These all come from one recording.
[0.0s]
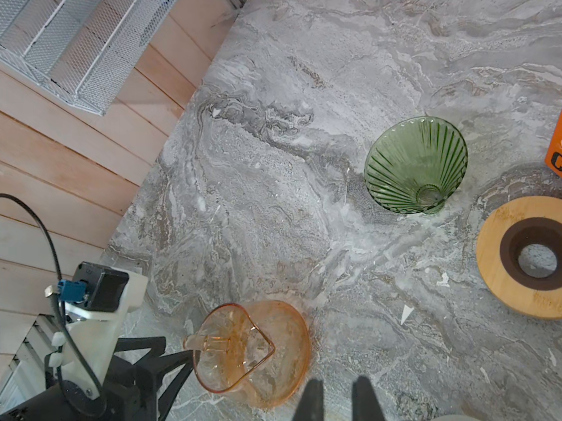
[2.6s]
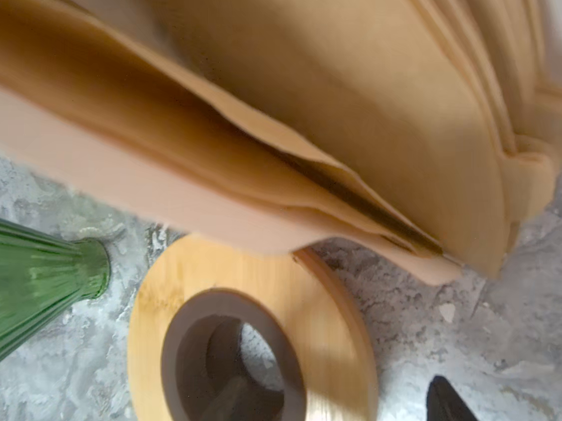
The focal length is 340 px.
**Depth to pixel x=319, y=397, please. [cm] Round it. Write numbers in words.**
ten centimetres

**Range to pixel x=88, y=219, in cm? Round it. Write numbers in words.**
twenty centimetres

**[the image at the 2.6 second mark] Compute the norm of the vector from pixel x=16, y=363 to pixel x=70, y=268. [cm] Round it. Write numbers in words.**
twelve centimetres

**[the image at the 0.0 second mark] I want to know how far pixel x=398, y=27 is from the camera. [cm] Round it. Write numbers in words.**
forty-seven centimetres

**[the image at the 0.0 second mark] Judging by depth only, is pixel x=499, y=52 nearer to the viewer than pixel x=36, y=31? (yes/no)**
yes

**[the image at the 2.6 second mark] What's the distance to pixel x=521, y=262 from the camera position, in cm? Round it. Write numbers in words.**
nine centimetres

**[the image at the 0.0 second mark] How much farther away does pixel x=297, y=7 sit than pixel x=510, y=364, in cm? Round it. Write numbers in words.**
thirty-eight centimetres

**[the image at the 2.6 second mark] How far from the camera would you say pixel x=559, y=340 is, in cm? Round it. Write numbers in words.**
nine centimetres

